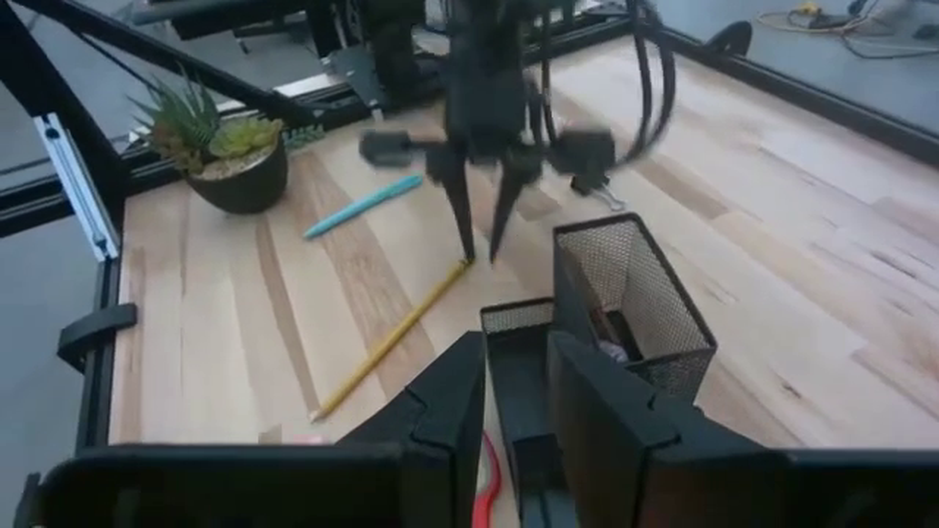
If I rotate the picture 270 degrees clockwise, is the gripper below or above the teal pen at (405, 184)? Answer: Above
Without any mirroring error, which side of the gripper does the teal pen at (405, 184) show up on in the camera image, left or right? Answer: Left
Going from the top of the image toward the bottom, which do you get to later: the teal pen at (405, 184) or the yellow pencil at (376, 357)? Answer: The yellow pencil
